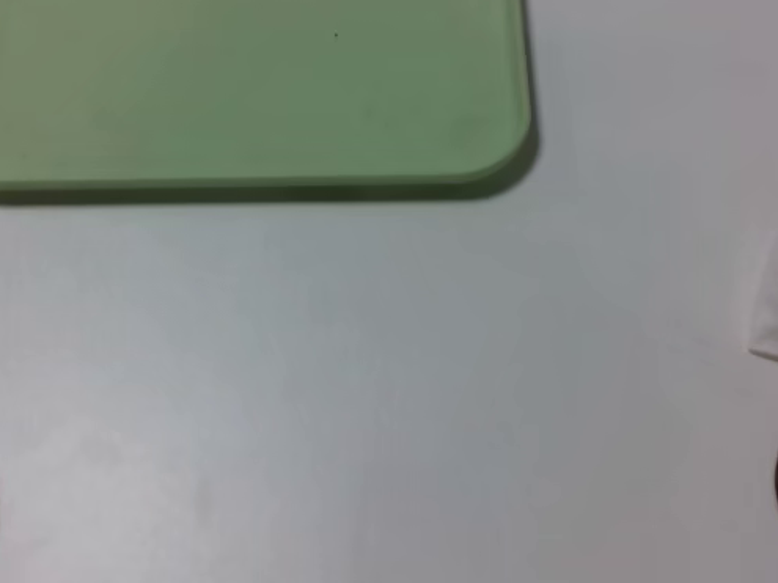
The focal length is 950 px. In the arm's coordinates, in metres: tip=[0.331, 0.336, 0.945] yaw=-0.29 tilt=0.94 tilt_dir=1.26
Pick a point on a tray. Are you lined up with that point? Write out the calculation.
Tray: at (223, 8)
Spot straight below the gripper: below the image
Offset right in the image: about -0.049 m
Offset up in the image: about 0.256 m
Image right, in the arm's axes = (cos(yaw), sin(yaw)) = (cos(-0.29), sin(-0.29)) = (0.958, -0.286)
Image up, in the arm's axes = (-sin(yaw), cos(yaw)) = (0.286, 0.958)
Move = offset right * image right + offset up * image up = -0.049 * (0.958, -0.286) + 0.256 * (0.286, 0.958) = (0.026, 0.259) m
Target = tip + move = (0.331, 0.336) + (0.026, 0.259) = (0.357, 0.595) m
Distance to move = sqrt(0.026^2 + 0.259^2) = 0.260 m
Lined up (within 0.02 m)? 0.260 >= 0.02, so no
